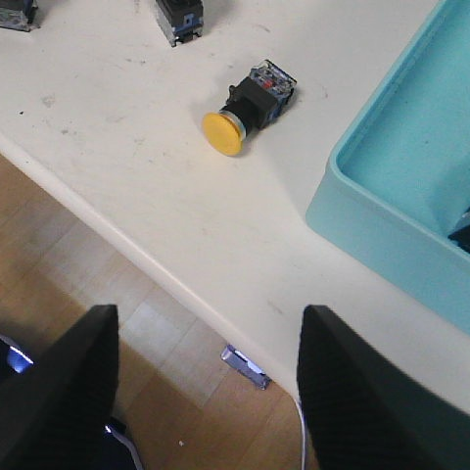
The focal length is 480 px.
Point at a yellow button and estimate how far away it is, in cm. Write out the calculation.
Location: (221, 131)
Opposite edges: (205, 116), (239, 150)
Size in the image = sqrt((239 - 205)**2 + (150 - 116)**2) = 48 px
True size ~ 3.8 cm
Distance = focal length * true size / size in the image = 480 * 3.8 / 48 = 38.0 cm
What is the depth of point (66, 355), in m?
0.09
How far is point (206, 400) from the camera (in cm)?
119.0
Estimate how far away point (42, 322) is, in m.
1.07
